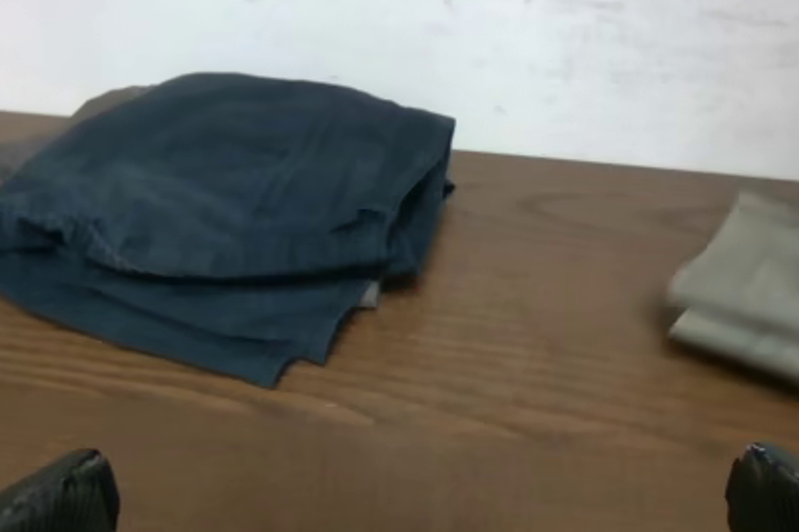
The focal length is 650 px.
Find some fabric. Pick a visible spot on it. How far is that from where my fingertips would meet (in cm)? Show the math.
Where the fingertips would meet: pixel (418, 481), depth ≈ 9.5 cm
Fabric: pixel (202, 224), depth ≈ 38.9 cm
Ahead = object depth − fingertip depth = 38.9 − 9.5 = 29.4 cm
Right of the fingertips ≈ -13.3 cm
Down from the fingertips ≈ -5.0 cm
Total distance = √(ahead² + right² + down²) = √(29.4² + (-13.3)² + (-5.0)²) = 32.7 cm
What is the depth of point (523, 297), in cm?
42.1
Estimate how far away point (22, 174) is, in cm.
39.1
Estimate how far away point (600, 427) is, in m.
0.328
